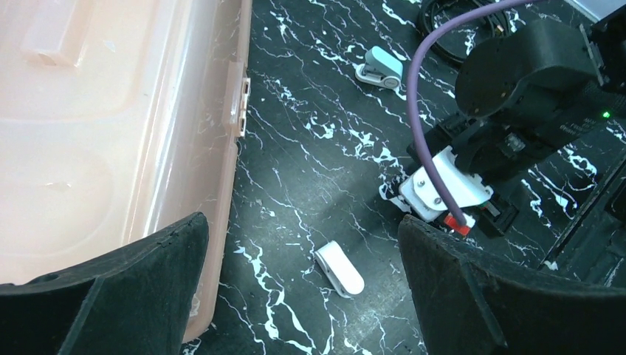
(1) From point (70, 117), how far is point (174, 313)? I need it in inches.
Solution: 5.8
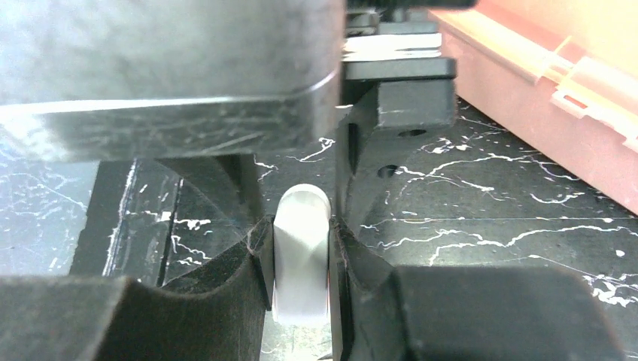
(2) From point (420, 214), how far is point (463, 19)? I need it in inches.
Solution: 6.4
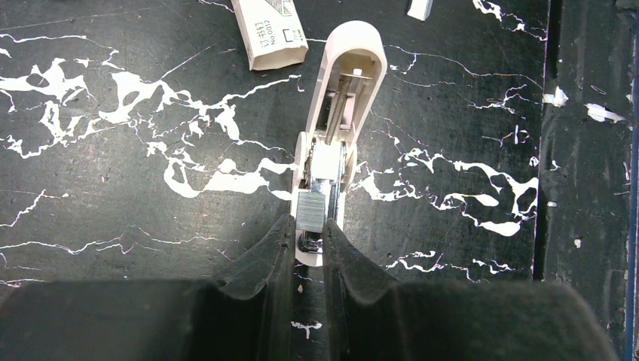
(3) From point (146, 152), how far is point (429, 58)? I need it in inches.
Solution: 6.7
